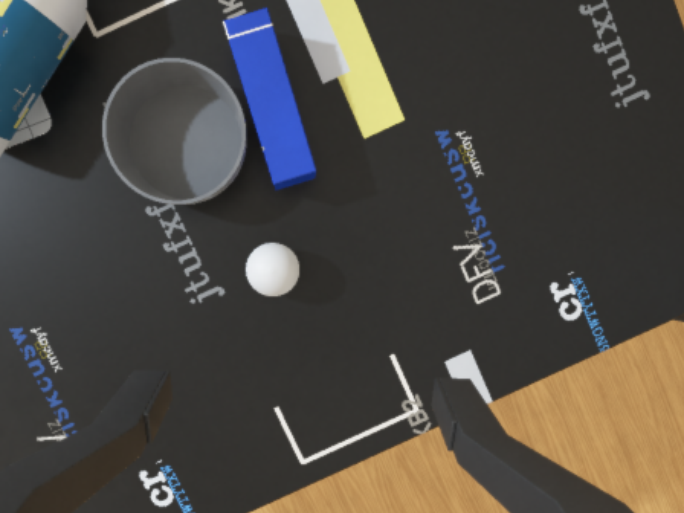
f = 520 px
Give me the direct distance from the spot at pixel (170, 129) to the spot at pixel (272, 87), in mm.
90
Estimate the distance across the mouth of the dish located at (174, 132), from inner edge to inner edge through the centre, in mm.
92
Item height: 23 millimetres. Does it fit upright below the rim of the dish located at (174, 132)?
yes
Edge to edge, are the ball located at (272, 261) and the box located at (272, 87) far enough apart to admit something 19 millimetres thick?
yes
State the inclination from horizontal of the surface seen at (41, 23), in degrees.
51
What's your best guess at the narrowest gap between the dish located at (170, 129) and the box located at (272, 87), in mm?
6
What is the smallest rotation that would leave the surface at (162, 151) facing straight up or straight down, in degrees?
0
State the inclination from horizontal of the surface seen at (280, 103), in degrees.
0
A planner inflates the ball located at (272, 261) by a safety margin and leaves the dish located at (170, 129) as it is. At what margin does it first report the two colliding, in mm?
48
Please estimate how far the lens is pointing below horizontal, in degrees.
85
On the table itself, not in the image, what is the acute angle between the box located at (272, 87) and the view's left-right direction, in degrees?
73
